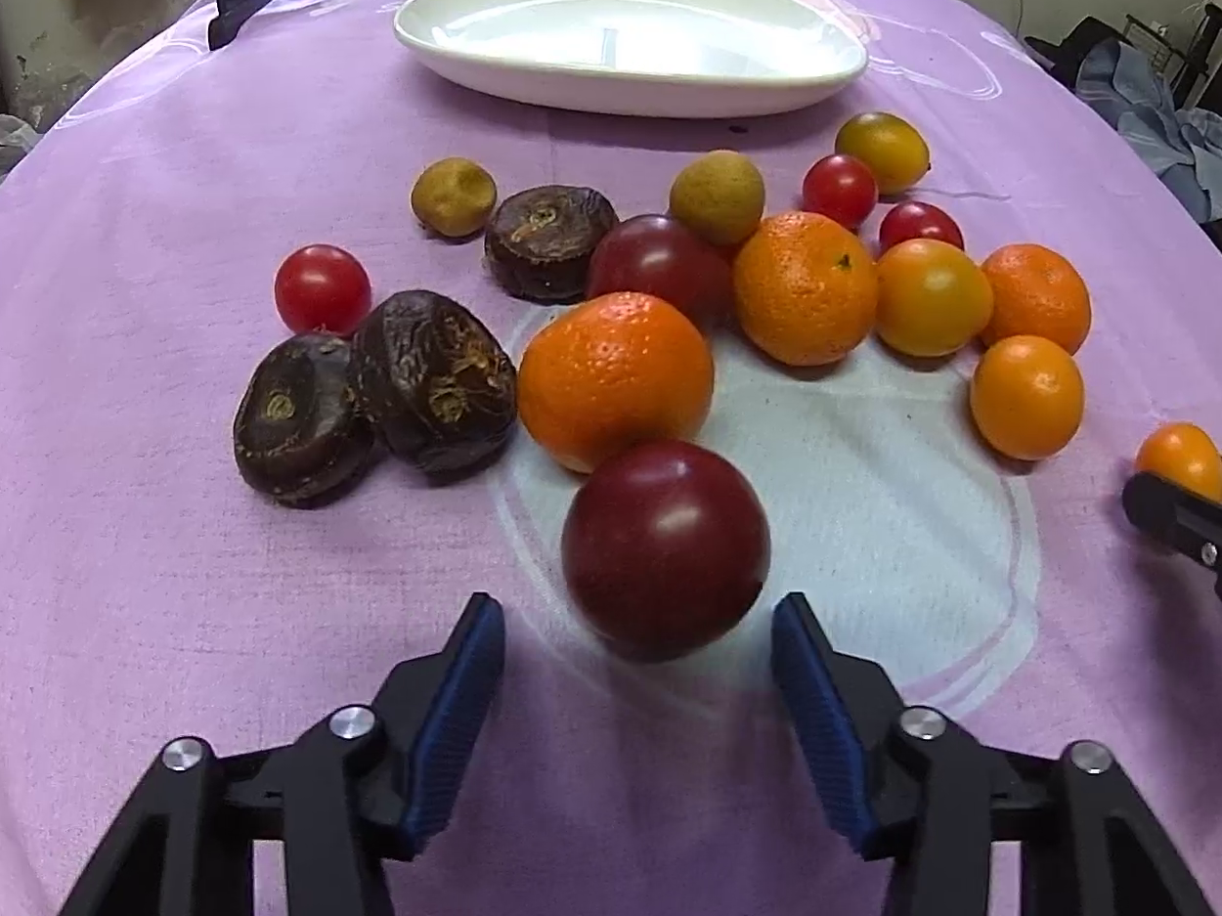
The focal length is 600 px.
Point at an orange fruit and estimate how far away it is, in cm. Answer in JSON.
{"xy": [621, 373], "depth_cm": 11.8}
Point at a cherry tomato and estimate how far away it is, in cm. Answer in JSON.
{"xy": [322, 284], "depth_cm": 14.4}
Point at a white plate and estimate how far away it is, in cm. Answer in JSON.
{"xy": [615, 37], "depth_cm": 28.8}
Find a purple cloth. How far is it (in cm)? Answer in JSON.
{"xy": [636, 902], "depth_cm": 9.5}
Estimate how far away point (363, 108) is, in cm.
23.3
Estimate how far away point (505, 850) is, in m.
0.10
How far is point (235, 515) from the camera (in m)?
0.13
